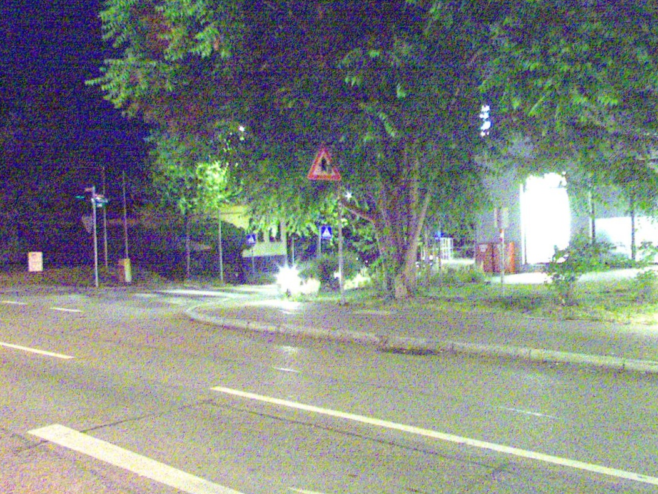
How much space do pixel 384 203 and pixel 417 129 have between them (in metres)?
2.91

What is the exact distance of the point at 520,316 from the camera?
1015cm

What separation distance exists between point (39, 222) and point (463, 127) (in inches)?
1066

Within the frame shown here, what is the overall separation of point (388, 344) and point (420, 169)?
3.49 m

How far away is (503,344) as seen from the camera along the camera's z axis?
26.2 ft

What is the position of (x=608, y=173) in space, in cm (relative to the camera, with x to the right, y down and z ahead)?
(482, -122, 1057)

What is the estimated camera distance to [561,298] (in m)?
12.0

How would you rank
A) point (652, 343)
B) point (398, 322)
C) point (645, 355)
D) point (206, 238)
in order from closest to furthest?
point (645, 355)
point (652, 343)
point (398, 322)
point (206, 238)

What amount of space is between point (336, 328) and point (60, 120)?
88.6ft

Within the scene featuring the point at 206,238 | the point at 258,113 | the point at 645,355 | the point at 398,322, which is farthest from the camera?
the point at 206,238

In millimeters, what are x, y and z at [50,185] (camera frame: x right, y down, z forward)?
(-13691, -2936, 31358)

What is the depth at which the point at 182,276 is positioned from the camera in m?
38.4

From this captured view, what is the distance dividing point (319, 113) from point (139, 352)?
559 centimetres

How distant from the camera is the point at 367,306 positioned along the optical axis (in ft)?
40.4

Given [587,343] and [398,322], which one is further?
[398,322]

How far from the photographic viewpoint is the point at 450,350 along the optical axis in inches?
326

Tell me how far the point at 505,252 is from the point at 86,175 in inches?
690

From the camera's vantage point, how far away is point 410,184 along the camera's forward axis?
12.9m

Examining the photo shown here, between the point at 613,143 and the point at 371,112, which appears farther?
the point at 613,143

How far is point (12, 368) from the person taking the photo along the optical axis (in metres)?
7.92

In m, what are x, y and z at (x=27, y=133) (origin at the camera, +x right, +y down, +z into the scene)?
(-14.59, -5.38, 30.83)

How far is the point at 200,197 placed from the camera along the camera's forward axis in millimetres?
33075

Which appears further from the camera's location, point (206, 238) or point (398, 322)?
point (206, 238)
